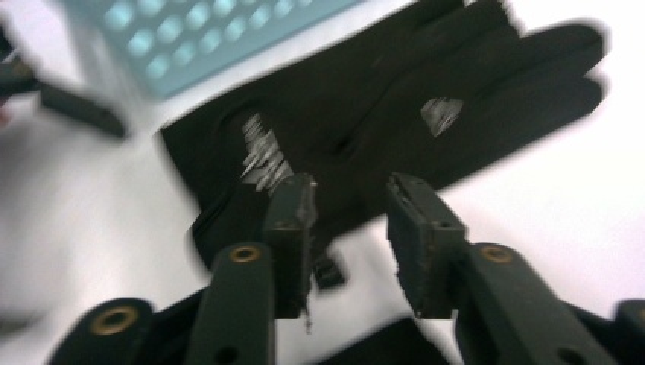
Input: Distance of the spot at (423, 326) from the lens? Roughly is fine.
Output: 12 cm
Input: Guess how far the spot at (590, 181) is from the lens. Roughly is fine.
Output: 14 cm
Input: From where this photo was taken, how far away is the spot at (113, 64)? Roughly is fine.
Output: 21 cm
Input: the spot at (422, 29) vs the spot at (146, 257), which is further away
Output: The spot at (422, 29)
Input: distance from the spot at (423, 326) to the spot at (146, 257)? Roughly is fine.
Output: 12 cm
Input: Depth of the spot at (216, 142) from the viewer? Roughly is fine.
Output: 17 cm
Input: How far is the spot at (435, 63) from the spot at (113, 64)? Roughly is fine.
Output: 20 cm
Input: I'd like the distance from the camera to the spot at (435, 63). Roughly is fine.
Output: 17 cm
